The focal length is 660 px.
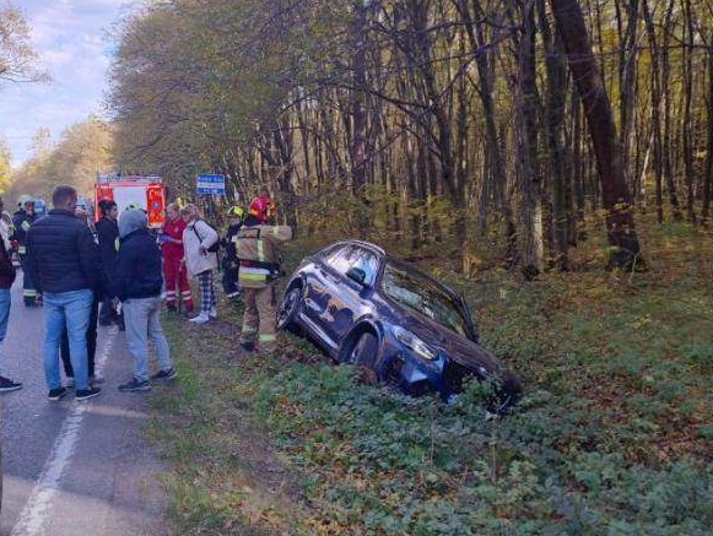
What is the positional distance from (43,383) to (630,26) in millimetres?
13672

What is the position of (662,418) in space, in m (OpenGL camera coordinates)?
(3.08, -1.53, -6.76)

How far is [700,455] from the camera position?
592 centimetres

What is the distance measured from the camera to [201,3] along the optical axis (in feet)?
53.9

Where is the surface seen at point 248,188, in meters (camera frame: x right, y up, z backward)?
(-5.08, 3.73, -31.13)

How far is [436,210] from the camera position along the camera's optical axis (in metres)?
16.3

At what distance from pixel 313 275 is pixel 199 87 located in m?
11.1

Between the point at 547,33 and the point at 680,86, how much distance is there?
690 inches

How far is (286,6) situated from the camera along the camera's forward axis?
11.3m

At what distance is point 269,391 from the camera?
22.0 ft

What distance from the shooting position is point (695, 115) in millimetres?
25401

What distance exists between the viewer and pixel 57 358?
6634 mm

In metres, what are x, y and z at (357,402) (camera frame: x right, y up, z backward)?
(0.01, -1.25, -6.12)

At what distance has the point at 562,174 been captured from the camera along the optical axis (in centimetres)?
1394

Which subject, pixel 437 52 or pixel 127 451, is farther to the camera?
pixel 437 52

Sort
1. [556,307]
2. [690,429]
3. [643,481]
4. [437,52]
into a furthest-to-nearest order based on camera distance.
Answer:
[437,52]
[556,307]
[690,429]
[643,481]

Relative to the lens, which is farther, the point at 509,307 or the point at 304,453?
the point at 509,307

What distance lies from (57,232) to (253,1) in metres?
6.91

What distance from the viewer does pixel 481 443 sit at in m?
5.41

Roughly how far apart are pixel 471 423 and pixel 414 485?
1383mm

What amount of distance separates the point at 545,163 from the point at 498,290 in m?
6.70

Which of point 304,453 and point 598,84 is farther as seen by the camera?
point 598,84

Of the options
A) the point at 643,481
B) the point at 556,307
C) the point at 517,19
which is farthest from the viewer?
the point at 517,19
